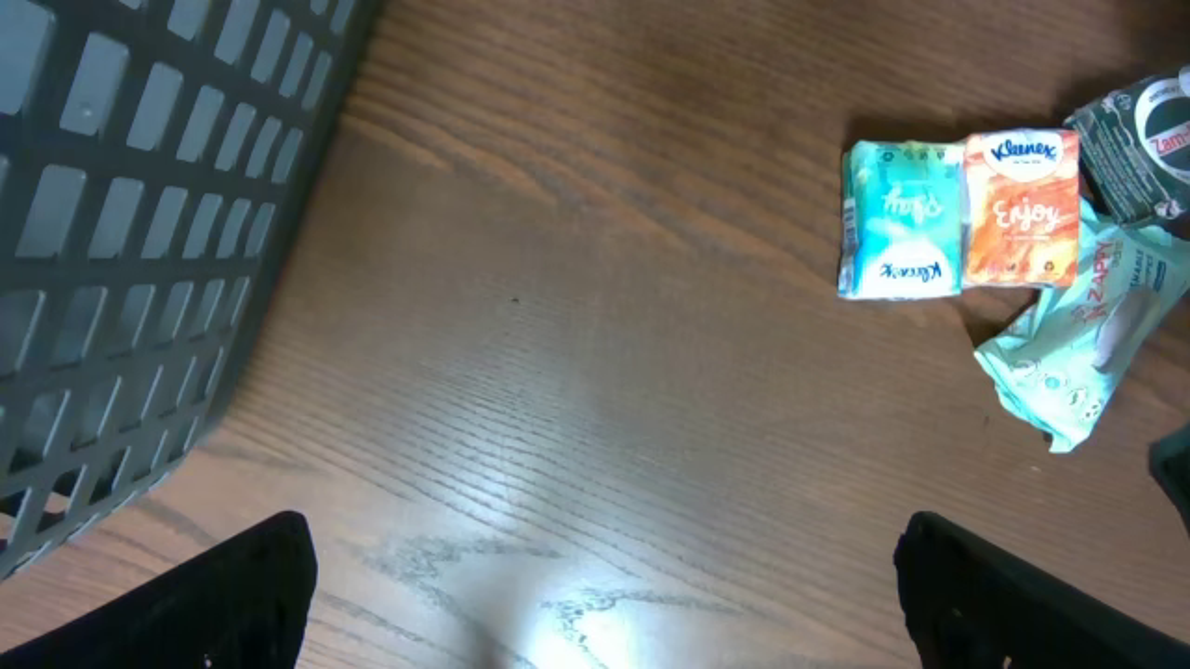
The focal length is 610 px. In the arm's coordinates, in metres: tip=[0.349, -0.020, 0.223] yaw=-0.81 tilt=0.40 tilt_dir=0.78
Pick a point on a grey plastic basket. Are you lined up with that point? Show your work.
Grey plastic basket: at (129, 242)
Spot straight below the gripper: (602, 373)
Offset right in the image ≈ -0.150 m
Offset up in the image ≈ 0.057 m
Image right, in the arm's axes = (cos(yaw), sin(yaw)) = (cos(-0.81), sin(-0.81)) = (0.689, -0.724)
Image up, in the arm's axes = (-sin(yaw), cos(yaw)) = (0.724, 0.689)
Move = offset right × image right + offset up × image up = -0.150 × (0.689, -0.724) + 0.057 × (0.724, 0.689) = (-0.062, 0.148) m
Goal = tip + move = (0.349, -0.020) + (-0.062, 0.148) = (0.287, 0.128) m
Length of the move = √((-0.062)² + 0.148²) = 0.160 m
Lined up (within 0.02 m)? 0.160 ≥ 0.02, so no
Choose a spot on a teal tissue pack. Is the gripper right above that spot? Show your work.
Teal tissue pack: at (904, 220)
Spot straight below the gripper: (602, 373)
Offset right in the image ≈ 0.142 m
Offset up in the image ≈ 0.078 m
Image right, in the arm's axes = (cos(yaw), sin(yaw)) = (cos(-0.81), sin(-0.81)) = (0.689, -0.724)
Image up, in the arm's axes = (-sin(yaw), cos(yaw)) = (0.724, 0.689)
Move = offset right × image right + offset up × image up = 0.142 × (0.689, -0.724) + 0.078 × (0.724, 0.689) = (0.154, -0.049) m
Goal = tip + move = (0.349, -0.020) + (0.154, -0.049) = (0.503, -0.069) m
Length of the move = √(0.154² + (-0.049)²) = 0.162 m
Lined up (within 0.02 m)? 0.162 ≥ 0.02, so no
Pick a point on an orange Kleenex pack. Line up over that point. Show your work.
Orange Kleenex pack: at (1021, 207)
Spot straight below the gripper: (602, 373)
Offset right in the image ≈ 0.196 m
Offset up in the image ≈ 0.084 m
Image right, in the arm's axes = (cos(yaw), sin(yaw)) = (cos(-0.81), sin(-0.81)) = (0.689, -0.724)
Image up, in the arm's axes = (-sin(yaw), cos(yaw)) = (0.724, 0.689)
Move = offset right × image right + offset up × image up = 0.196 × (0.689, -0.724) + 0.084 × (0.724, 0.689) = (0.196, -0.084) m
Goal = tip + move = (0.349, -0.020) + (0.196, -0.084) = (0.545, -0.104) m
Length of the move = √(0.196² + (-0.084)²) = 0.213 m
Lined up to begin with (within 0.02 m)? 0.213 ≥ 0.02, so no
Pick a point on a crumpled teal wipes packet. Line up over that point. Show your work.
Crumpled teal wipes packet: at (1083, 335)
Spot straight below the gripper: (602, 373)
Offset right in the image ≈ 0.226 m
Offset up in the image ≈ 0.025 m
Image right, in the arm's axes = (cos(yaw), sin(yaw)) = (cos(-0.81), sin(-0.81)) = (0.689, -0.724)
Image up, in the arm's axes = (-sin(yaw), cos(yaw)) = (0.724, 0.689)
Move = offset right × image right + offset up × image up = 0.226 × (0.689, -0.724) + 0.025 × (0.724, 0.689) = (0.174, -0.146) m
Goal = tip + move = (0.349, -0.020) + (0.174, -0.146) = (0.523, -0.166) m
Length of the move = √(0.174² + (-0.146)²) = 0.227 m
Lined up to begin with (within 0.02 m)? 0.227 ≥ 0.02, so no
